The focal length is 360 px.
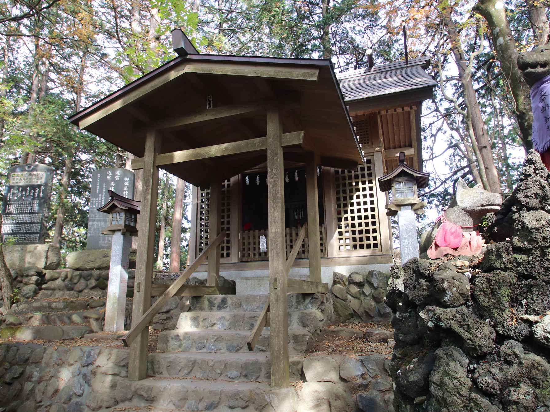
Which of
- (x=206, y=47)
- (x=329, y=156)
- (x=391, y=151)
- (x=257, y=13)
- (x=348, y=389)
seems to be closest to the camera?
(x=348, y=389)

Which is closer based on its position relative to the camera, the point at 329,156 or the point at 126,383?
the point at 126,383

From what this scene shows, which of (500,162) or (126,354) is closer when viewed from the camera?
(126,354)

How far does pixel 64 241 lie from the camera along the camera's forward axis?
17634mm

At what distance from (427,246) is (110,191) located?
17.6 feet

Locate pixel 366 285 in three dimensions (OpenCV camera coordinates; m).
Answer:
(1.73, 1.51, 6.76)

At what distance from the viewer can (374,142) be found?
777cm

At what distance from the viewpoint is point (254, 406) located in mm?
3938

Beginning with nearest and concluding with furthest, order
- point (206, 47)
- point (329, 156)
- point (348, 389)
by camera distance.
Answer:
point (348, 389) < point (329, 156) < point (206, 47)

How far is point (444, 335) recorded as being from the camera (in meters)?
2.78

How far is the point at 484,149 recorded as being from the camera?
10.8m

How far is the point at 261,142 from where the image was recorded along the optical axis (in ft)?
15.1

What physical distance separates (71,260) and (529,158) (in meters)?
9.46

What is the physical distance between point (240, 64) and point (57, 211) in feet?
45.8

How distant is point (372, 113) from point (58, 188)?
12628mm

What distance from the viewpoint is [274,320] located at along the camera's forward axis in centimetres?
405

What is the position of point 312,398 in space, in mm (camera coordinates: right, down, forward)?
(419, 2143, 3999)

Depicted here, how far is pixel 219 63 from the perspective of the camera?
4492 millimetres

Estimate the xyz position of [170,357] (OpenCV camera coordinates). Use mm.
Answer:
(-1367, 1998, 4798)

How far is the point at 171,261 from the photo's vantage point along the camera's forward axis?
14.1m

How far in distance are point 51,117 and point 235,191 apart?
8.59 meters

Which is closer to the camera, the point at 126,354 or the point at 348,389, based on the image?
the point at 348,389

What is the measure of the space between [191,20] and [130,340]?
8.81 m
